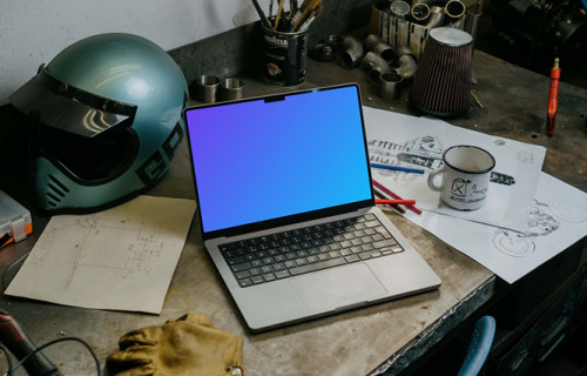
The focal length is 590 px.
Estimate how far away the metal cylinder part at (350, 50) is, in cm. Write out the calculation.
Edge pixels: (350, 36), (350, 68)
True size across the line of sight ≈ 8.6 cm
Size in the image = 68 − 36 = 32 px
Distance from the camera = focal length × true size / size in the image = 590 × 8.6 / 32 = 158.6 cm
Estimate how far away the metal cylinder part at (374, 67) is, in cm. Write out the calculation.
Edge pixels: (365, 53), (386, 72)
True size across the line of sight ≈ 7.1 cm
Size in the image = √((386 − 365)² + (72 − 53)²) = 28 px
Distance from the camera = focal length × true size / size in the image = 590 × 7.1 / 28 = 149.6 cm
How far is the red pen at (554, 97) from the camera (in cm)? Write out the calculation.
Edge pixels: (557, 57), (549, 136)
True size across the line of sight ≈ 17.7 cm
Size in the image = √((557 − 549)² + (136 − 57)²) = 79 px
Distance from the camera = focal length × true size / size in the image = 590 × 17.7 / 79 = 132.2 cm
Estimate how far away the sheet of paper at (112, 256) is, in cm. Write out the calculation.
Edge pixels: (5, 294), (195, 203)
True size across the line of sight ≈ 33.5 cm
Size in the image = √((195 − 5)² + (294 − 203)²) = 211 px
Distance from the camera = focal length × true size / size in the image = 590 × 33.5 / 211 = 93.7 cm
